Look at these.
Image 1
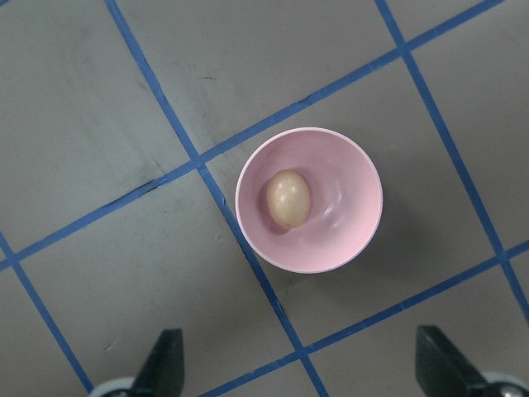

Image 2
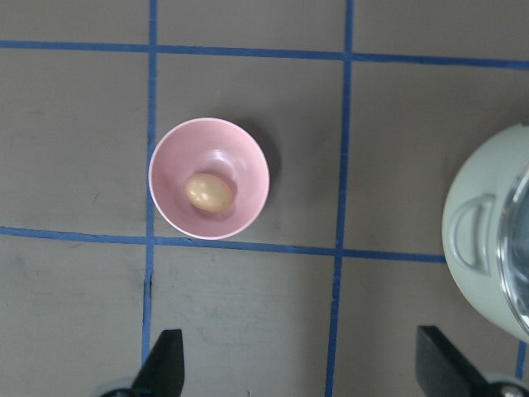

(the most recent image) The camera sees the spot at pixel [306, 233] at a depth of 48.3cm.
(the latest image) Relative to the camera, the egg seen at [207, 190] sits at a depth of 45.1cm.
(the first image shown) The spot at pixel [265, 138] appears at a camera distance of 39.9cm.
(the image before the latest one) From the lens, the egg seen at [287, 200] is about 36.9cm away.
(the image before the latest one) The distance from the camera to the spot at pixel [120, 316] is 42.9cm.
